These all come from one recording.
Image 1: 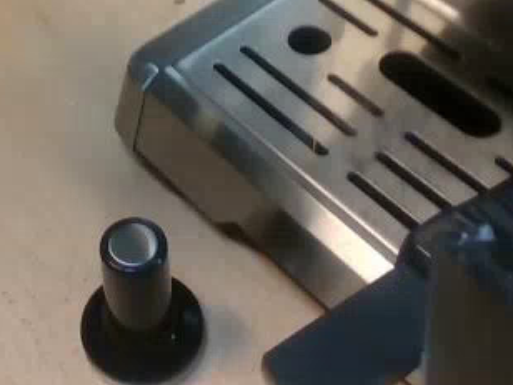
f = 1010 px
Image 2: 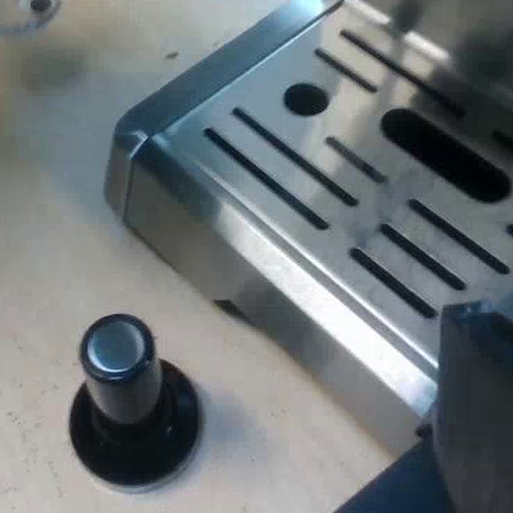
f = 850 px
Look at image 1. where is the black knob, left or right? Left.
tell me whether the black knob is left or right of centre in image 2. Left.
